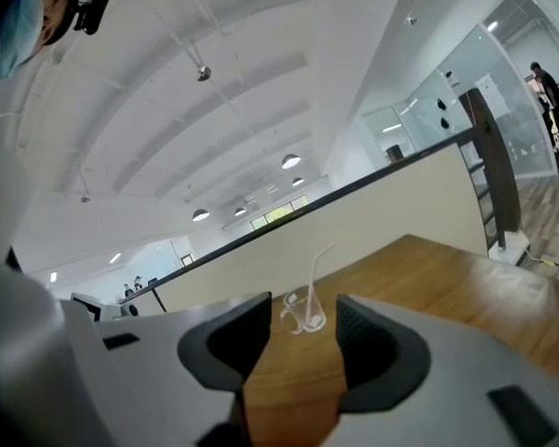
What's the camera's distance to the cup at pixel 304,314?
Approximately 34.6 cm.

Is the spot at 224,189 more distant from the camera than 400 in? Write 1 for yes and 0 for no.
0

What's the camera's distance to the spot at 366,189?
Approximately 55.4 cm.

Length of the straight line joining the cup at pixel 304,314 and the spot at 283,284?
Approximately 29.6 cm.

